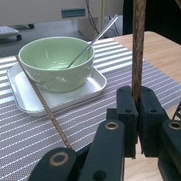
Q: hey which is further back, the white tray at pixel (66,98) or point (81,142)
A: The white tray at pixel (66,98).
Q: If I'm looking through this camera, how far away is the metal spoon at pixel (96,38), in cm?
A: 30.3 centimetres.
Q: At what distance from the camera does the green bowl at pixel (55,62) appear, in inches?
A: 13.3 inches.
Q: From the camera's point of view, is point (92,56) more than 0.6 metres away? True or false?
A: False.
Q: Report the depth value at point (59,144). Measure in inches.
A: 8.9 inches.
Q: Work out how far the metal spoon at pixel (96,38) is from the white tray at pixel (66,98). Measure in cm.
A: 12.2 centimetres.
